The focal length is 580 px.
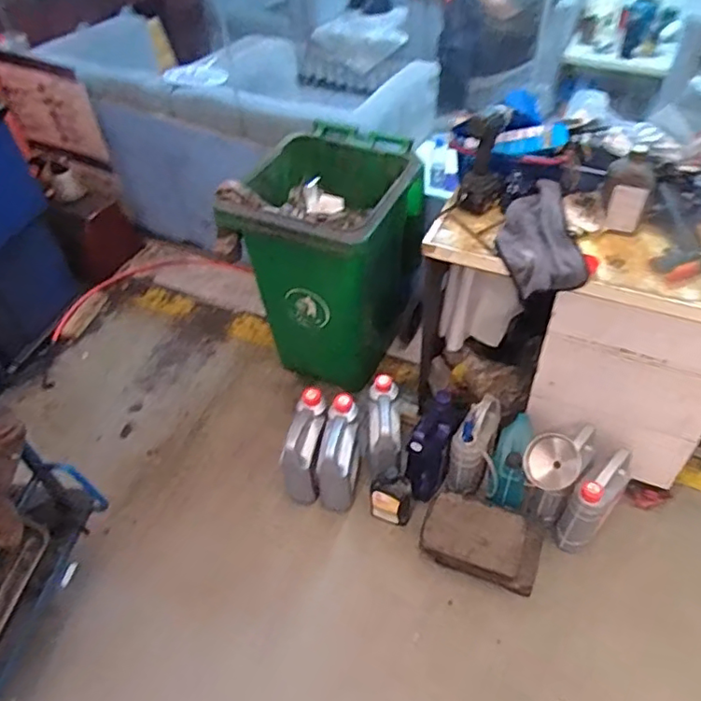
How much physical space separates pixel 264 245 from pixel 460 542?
1.004 meters

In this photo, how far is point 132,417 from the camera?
80.31 inches

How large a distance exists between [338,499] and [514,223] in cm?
96.9

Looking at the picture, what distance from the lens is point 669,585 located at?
4.823ft

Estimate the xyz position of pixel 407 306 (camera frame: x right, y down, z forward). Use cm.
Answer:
(21.2, -16.2, 210.5)

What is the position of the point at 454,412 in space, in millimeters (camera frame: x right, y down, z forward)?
(304, 179, 1667)

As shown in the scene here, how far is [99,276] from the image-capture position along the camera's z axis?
8.575ft

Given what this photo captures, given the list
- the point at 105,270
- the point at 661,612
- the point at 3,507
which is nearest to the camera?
the point at 3,507

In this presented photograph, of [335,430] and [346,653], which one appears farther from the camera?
[335,430]

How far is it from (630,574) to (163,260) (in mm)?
2200

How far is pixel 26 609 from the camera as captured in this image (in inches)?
55.24

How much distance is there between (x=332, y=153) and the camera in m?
1.829

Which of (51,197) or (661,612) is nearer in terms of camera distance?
(661,612)

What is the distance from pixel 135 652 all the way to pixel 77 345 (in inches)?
48.65

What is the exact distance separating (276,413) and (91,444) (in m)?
0.579

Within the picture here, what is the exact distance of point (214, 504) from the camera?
70.65 inches

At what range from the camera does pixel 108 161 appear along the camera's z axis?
2.613 m

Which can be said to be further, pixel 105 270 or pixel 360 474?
pixel 105 270

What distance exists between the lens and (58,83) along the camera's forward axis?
89.59 inches

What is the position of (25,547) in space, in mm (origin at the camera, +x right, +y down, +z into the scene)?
(-732, 445, 1385)

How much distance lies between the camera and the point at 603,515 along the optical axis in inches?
62.90

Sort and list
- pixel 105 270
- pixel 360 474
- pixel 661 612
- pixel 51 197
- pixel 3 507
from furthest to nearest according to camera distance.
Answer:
pixel 105 270 → pixel 51 197 → pixel 360 474 → pixel 661 612 → pixel 3 507

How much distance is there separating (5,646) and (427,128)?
87.10 inches
